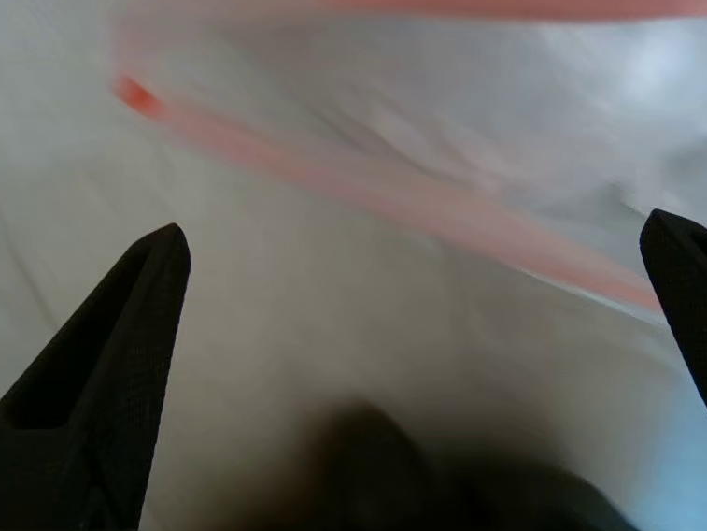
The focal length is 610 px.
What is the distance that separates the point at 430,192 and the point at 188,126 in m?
0.192

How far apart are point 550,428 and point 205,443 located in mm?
356

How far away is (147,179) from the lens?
41.3 cm

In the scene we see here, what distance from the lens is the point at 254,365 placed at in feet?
1.622

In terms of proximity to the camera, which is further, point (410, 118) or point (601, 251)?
point (601, 251)

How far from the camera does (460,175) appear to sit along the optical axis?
0.492 meters

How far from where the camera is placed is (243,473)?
534mm

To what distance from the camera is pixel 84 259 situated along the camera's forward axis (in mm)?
426

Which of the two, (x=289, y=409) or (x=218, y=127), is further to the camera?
(x=289, y=409)

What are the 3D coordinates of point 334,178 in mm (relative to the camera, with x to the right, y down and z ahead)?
(-14, -64, 447)

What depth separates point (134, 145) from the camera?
403 millimetres

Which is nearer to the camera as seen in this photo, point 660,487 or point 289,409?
point 289,409

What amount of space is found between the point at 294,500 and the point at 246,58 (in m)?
0.390

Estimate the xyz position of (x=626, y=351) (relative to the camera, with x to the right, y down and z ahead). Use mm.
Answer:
(282, 89, 620)

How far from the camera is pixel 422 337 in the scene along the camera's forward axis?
0.536 m

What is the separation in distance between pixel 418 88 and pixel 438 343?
0.226m

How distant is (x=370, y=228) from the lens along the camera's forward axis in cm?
47.4

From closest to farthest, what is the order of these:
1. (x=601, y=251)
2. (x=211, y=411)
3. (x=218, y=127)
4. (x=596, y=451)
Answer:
(x=218, y=127) → (x=211, y=411) → (x=601, y=251) → (x=596, y=451)

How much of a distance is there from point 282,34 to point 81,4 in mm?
120

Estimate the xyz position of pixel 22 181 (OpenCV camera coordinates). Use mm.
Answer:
(-215, -54, 396)

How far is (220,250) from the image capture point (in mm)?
446

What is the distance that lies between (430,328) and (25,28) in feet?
1.218

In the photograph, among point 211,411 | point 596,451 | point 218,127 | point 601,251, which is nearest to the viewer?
point 218,127
